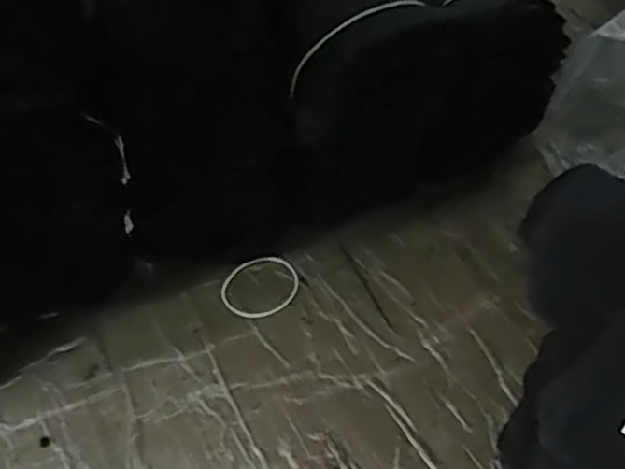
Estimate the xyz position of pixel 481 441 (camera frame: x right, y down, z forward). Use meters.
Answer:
(0.102, 0.125, 0.403)

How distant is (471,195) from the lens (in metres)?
0.54

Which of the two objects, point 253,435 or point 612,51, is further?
point 612,51

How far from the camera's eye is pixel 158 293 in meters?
0.48

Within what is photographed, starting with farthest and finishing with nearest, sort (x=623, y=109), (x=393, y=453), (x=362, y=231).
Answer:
(x=623, y=109) → (x=362, y=231) → (x=393, y=453)

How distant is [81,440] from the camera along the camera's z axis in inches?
16.11

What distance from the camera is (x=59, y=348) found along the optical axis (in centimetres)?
45.2

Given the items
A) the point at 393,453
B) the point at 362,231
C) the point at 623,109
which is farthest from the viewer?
the point at 623,109

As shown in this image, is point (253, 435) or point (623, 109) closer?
point (253, 435)

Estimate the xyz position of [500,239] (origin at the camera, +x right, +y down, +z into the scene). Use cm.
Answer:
(14.1, 0.4, 50.4)

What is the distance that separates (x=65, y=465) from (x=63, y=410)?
3.8cm

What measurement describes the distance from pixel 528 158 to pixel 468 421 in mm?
240

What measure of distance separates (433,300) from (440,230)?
6.7 cm

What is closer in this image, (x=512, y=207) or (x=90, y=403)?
(x=90, y=403)

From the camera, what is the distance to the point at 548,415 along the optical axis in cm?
37.5

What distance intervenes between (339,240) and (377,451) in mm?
165

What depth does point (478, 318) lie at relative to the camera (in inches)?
18.03

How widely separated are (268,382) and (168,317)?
0.09 meters

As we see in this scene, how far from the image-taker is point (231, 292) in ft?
1.56

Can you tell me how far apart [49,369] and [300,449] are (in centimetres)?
17.9

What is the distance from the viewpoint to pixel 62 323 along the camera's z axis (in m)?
0.47

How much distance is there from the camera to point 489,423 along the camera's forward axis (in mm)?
411

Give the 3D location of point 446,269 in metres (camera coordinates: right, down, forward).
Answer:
(0.097, 0.026, 0.486)
